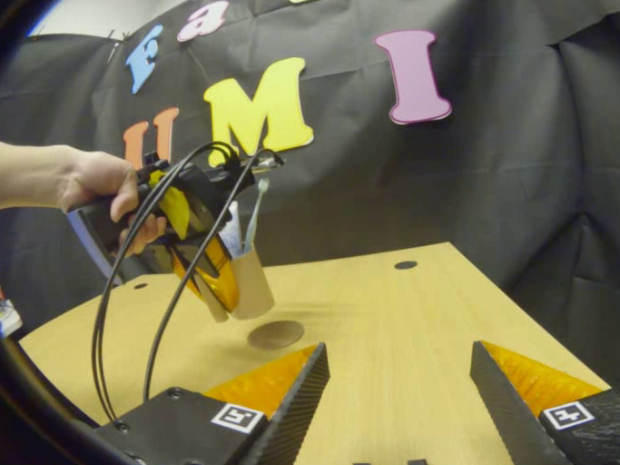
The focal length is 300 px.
- What's the depth to the surface at (455,331)?
- 0.318 meters.
- The surface at (434,264) and the surface at (395,329): which one is nearer to the camera?
- The surface at (395,329).
- Find the depth of the surface at (361,146).
- 0.701 meters.
- Checking: how far is the surface at (455,69) from my camera right now?
- 0.564 meters.
- From where this photo was taken, how far away is the surface at (469,151)?
- 0.612 meters.
